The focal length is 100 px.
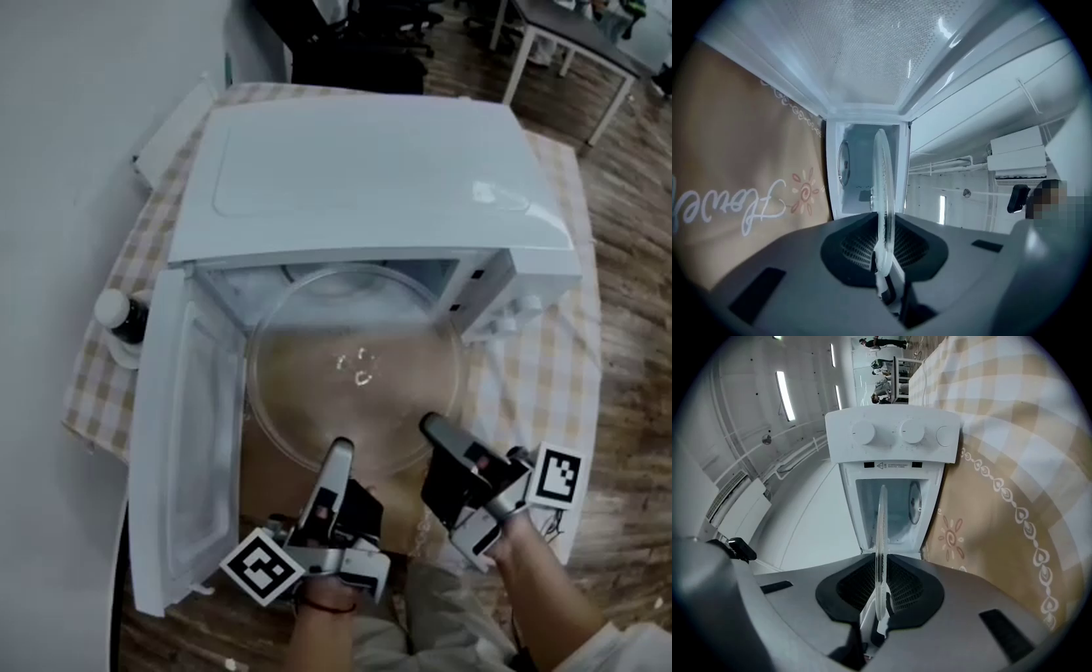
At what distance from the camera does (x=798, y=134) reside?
0.505 feet

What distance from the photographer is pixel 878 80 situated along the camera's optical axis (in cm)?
10.7

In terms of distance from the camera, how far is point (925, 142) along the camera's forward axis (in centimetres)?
207.7

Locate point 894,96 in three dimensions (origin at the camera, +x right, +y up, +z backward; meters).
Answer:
(0.021, 0.123, -0.152)

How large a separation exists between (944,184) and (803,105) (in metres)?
4.16

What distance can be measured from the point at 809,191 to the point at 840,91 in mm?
216

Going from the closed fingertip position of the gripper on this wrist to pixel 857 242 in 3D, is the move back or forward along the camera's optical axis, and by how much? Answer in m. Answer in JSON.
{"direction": "back", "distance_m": 0.037}

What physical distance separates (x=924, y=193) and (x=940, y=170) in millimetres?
2246

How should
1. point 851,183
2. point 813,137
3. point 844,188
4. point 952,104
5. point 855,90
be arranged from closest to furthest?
point 855,90 < point 813,137 < point 844,188 < point 851,183 < point 952,104

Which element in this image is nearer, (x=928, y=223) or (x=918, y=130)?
(x=928, y=223)

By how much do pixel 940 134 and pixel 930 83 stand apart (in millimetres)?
1851

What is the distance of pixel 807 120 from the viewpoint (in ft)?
0.57

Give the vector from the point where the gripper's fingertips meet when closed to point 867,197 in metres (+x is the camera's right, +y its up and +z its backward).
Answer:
(-0.075, -0.078, -0.303)

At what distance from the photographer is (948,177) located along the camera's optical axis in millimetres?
3239

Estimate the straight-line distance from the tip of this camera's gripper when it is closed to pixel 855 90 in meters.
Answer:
0.18

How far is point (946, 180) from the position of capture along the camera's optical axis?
130.90 inches

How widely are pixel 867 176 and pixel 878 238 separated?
1.469ft

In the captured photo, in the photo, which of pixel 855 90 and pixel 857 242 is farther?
pixel 855 90

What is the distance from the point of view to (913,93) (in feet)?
0.45

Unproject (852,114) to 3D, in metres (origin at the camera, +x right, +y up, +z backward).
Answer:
(-0.071, 0.123, -0.214)

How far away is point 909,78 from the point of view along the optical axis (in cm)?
10.1

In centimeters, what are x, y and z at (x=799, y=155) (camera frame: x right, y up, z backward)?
(-16.5, 2.3, -16.2)

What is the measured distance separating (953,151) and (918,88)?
316.6cm

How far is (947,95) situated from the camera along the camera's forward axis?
0.11m

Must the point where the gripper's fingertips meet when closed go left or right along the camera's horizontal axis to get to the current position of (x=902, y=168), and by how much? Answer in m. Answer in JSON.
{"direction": "right", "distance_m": 0.048}

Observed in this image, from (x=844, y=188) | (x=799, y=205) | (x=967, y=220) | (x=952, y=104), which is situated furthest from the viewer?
(x=967, y=220)
